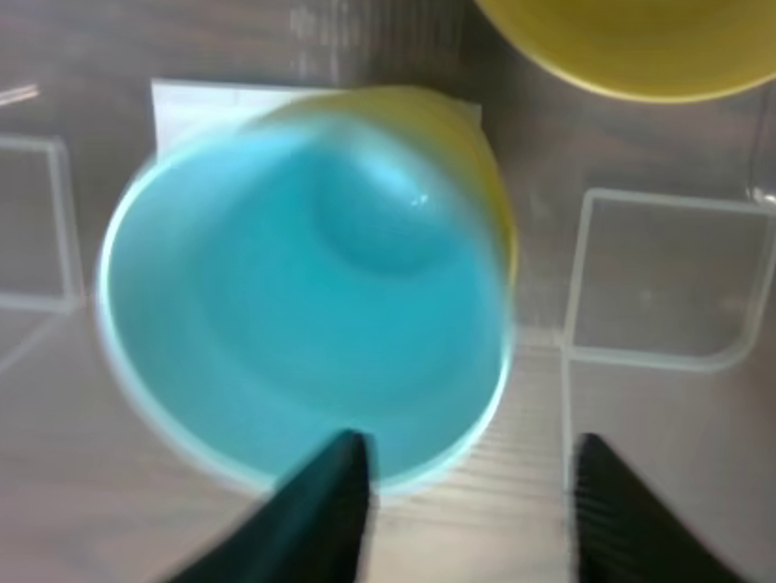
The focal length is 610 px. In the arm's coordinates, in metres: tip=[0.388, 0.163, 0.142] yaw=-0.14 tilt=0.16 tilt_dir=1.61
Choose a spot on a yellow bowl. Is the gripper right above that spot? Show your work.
Yellow bowl: at (664, 12)
Spot straight below the gripper: (478, 244)
Gap right in the picture ≈ 0.059 m
Gap up in the picture ≈ 0.082 m
Picture right, in the arm's axes = (cos(yaw), sin(yaw)) = (cos(-0.14), sin(-0.14)) = (0.990, -0.140)
Picture up, in the arm's axes = (-sin(yaw), cos(yaw)) = (0.140, 0.990)
Move = gap right · picture right + gap up · picture up = 0.059 · (0.990, -0.140) + 0.082 · (0.140, 0.990) = (0.070, 0.073) m
Target = tip + move = (0.388, 0.163) + (0.070, 0.073) = (0.458, 0.236) m
Length of the move = √(0.070² + 0.073²) = 0.101 m
Lined up (within 0.02 m)? 0.101 ≥ 0.02, so no
